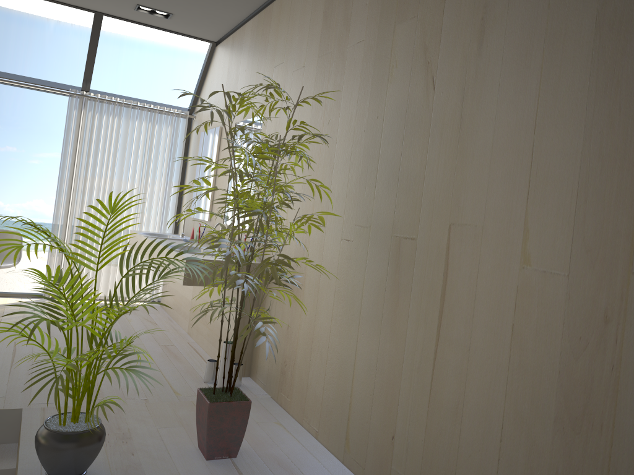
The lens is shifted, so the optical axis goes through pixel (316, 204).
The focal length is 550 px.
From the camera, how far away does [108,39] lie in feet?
49.6

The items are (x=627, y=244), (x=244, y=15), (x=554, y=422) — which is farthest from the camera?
(x=244, y=15)

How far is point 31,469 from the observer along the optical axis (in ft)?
7.15

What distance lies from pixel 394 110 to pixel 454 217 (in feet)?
2.24

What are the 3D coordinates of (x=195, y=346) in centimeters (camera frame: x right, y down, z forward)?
(-96, 112, 433)

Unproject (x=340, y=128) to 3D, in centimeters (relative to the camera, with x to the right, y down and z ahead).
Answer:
(13, -41, 298)

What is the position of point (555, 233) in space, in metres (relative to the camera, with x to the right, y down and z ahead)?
(0.73, 0.09, 1.67)

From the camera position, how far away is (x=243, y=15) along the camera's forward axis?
4645 millimetres

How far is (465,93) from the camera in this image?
6.92 ft

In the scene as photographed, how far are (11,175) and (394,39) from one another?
47.1ft

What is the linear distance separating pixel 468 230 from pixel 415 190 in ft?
1.23

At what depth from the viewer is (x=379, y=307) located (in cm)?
246

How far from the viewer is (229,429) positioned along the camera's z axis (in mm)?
2451

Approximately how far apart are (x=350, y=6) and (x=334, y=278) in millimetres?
1497

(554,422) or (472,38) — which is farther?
(472,38)

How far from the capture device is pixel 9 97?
560 inches

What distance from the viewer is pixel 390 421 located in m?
2.29

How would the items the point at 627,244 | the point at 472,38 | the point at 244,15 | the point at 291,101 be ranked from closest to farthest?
the point at 627,244, the point at 472,38, the point at 291,101, the point at 244,15

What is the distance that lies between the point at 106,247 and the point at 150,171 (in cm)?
381

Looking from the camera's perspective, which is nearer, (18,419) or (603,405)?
(603,405)

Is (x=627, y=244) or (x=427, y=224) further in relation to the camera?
(x=427, y=224)

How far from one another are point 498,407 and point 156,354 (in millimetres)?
2854

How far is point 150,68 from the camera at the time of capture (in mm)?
15443
